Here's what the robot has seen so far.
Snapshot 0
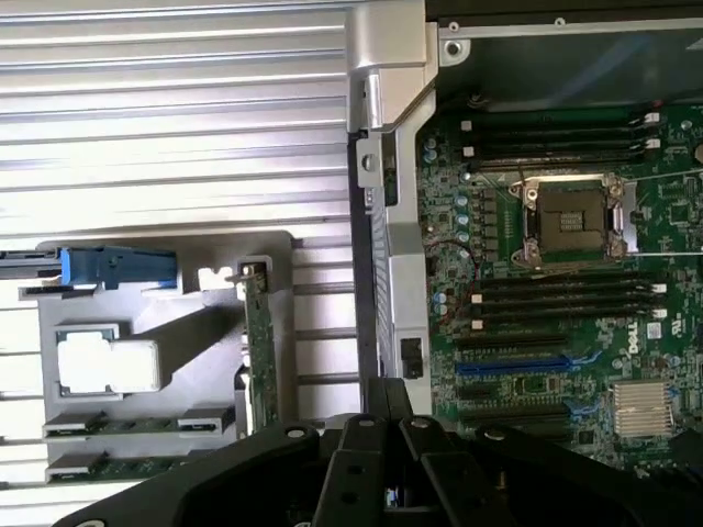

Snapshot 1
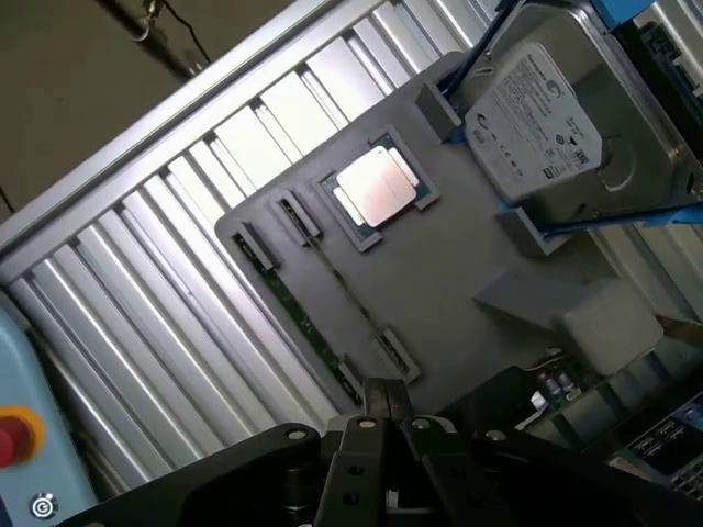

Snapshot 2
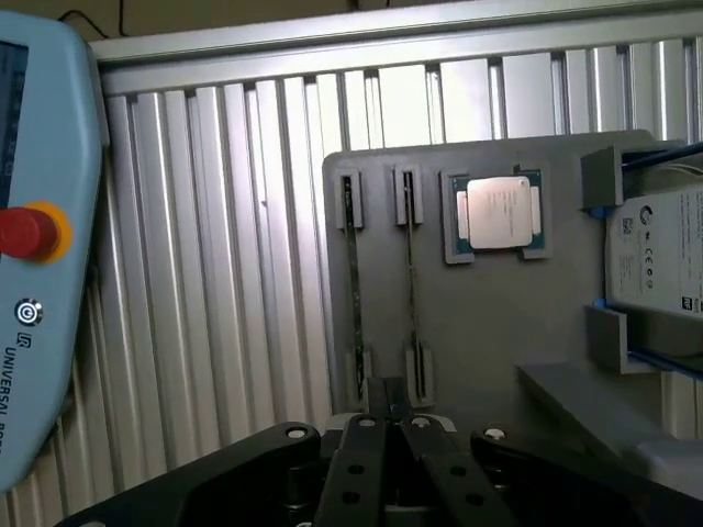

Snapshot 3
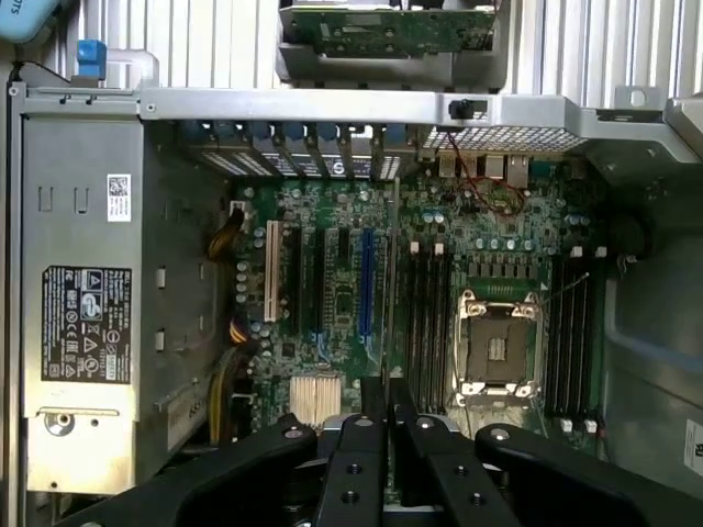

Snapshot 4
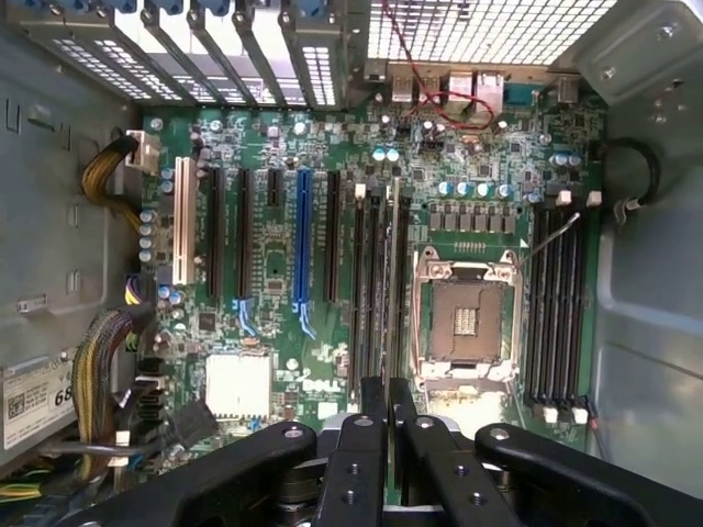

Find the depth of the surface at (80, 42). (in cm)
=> 20.4 centimeters
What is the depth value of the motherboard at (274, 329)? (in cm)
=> 30.6 centimeters
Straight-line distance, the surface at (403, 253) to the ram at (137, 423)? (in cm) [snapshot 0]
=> 29.4 centimeters
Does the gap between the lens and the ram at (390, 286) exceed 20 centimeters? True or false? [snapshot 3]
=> true
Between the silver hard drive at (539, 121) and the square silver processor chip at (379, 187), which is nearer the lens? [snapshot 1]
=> the silver hard drive
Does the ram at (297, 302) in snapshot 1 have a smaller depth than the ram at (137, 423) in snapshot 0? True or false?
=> true
